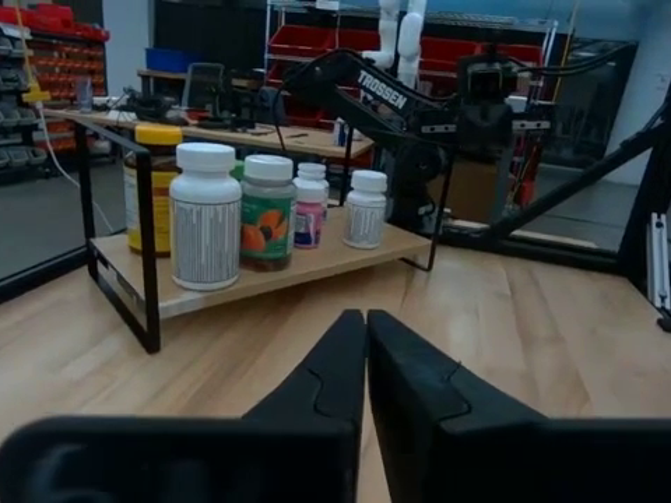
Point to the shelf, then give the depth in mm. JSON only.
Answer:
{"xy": [301, 274], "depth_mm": 492}

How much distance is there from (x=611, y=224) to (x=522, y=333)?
13.320 ft

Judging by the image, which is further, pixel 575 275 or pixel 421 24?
pixel 421 24

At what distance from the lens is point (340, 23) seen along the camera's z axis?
3.979 meters

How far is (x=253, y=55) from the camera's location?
4.337 metres

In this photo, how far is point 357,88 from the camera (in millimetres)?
780

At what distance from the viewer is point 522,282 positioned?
2.161ft

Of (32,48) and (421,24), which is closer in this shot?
(421,24)

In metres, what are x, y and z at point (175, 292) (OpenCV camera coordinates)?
(-0.145, 0.037, 0.407)

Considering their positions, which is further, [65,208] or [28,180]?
[28,180]

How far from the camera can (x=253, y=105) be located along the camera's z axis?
3109mm

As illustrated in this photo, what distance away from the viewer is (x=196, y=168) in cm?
38.3

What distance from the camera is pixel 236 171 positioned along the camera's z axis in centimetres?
45.9

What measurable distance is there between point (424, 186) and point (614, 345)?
0.391 m

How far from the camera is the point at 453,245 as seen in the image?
0.779 meters

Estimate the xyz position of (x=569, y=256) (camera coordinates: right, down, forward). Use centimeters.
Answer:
(38.5, 0.8, 74.5)

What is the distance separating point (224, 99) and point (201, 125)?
907 millimetres

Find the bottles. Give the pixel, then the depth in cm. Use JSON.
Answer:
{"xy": [204, 214], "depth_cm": 39.4}

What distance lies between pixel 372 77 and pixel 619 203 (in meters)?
4.914
